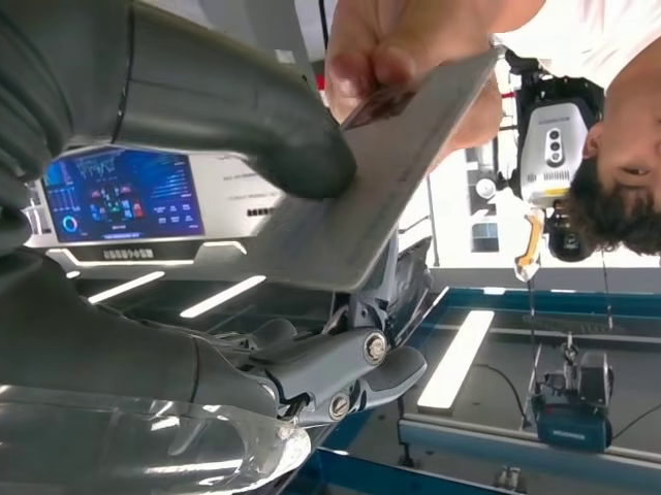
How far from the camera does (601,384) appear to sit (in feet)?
6.02

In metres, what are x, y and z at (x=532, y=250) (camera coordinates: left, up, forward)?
(-0.867, -0.012, 1.904)

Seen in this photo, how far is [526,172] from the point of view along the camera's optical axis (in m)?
1.81

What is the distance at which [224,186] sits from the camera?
6609 millimetres

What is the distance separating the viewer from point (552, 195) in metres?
1.80

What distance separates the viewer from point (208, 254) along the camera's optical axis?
7038 mm

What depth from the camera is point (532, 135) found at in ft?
5.80

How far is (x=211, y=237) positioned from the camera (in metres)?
6.95

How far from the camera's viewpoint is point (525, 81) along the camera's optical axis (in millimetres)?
1850

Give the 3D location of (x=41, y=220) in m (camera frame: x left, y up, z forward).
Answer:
(5.174, 0.489, 7.916)

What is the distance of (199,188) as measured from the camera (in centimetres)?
677.2
